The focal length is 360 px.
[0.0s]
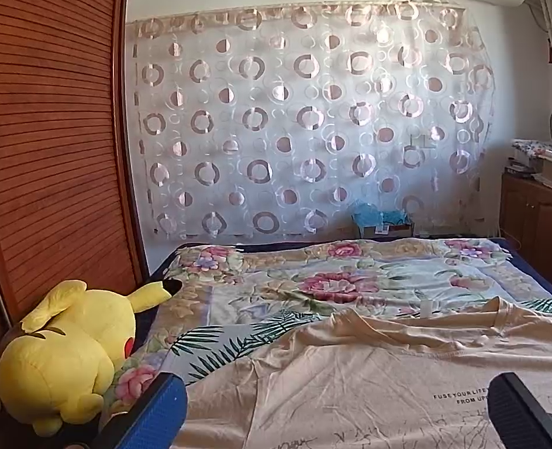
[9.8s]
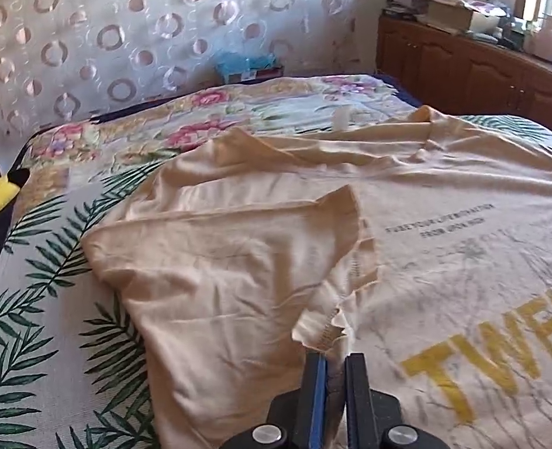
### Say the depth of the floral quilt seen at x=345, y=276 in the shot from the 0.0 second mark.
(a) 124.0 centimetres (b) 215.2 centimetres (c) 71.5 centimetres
a

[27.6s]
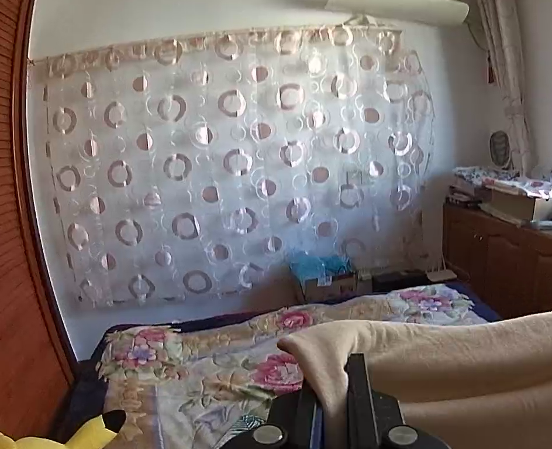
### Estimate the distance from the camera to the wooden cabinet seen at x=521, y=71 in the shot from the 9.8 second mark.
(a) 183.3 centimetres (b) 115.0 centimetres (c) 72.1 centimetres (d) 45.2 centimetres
b

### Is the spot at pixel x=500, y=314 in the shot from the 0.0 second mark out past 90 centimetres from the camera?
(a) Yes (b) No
b

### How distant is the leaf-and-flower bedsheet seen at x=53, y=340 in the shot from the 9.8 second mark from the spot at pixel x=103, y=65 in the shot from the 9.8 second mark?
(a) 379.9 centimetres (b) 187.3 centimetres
b

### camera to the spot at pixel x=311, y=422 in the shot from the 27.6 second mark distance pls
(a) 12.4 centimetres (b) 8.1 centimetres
b

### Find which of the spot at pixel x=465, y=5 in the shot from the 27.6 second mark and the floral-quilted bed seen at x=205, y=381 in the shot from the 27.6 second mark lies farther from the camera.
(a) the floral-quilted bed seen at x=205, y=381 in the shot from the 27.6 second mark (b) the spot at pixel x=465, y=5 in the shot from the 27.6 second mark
b

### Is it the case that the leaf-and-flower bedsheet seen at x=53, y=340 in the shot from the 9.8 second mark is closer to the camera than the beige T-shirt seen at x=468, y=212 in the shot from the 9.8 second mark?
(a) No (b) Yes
b

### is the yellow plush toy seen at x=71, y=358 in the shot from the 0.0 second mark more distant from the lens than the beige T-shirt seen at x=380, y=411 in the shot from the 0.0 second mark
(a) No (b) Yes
b

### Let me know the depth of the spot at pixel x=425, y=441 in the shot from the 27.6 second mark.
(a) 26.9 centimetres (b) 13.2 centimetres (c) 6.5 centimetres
c

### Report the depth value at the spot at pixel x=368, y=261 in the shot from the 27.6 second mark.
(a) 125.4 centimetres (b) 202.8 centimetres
b

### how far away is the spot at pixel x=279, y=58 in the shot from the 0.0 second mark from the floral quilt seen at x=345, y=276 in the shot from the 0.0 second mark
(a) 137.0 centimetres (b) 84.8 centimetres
a

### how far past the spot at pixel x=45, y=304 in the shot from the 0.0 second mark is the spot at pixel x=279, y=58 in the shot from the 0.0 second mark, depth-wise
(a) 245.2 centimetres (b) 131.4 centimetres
b

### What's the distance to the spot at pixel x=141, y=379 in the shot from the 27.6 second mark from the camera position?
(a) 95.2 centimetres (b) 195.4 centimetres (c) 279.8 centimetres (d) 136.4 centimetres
a

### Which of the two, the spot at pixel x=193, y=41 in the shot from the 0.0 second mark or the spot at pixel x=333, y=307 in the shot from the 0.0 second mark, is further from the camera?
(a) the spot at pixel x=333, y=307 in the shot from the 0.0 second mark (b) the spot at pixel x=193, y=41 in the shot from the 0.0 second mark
b

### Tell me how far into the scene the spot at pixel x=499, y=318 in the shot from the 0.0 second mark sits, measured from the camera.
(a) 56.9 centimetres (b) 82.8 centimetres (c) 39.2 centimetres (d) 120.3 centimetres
c

